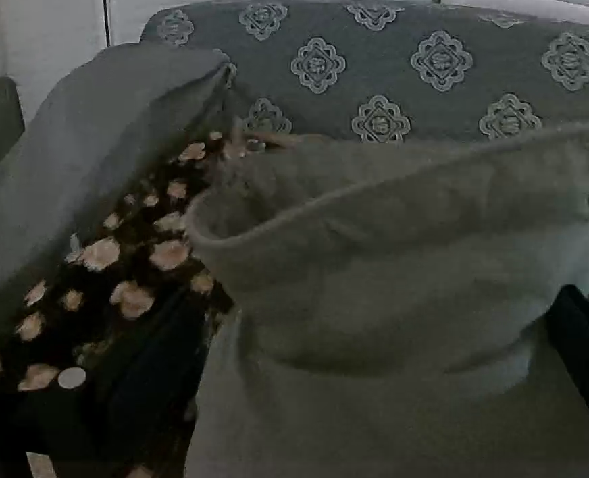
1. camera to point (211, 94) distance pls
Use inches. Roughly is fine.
24
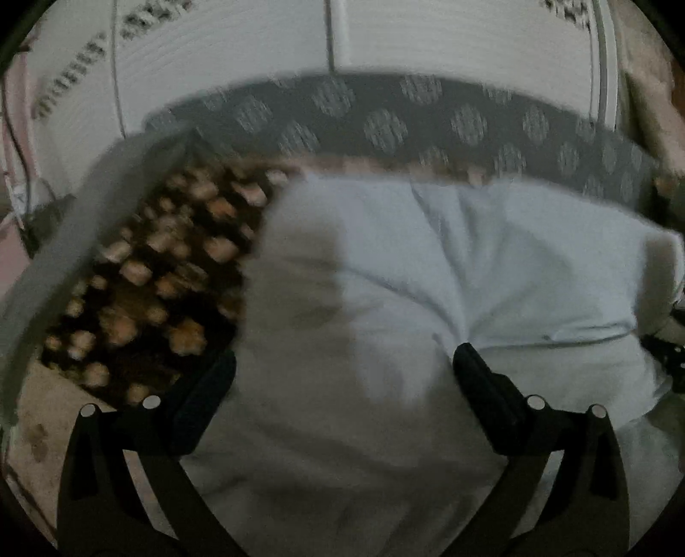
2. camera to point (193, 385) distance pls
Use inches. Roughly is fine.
3
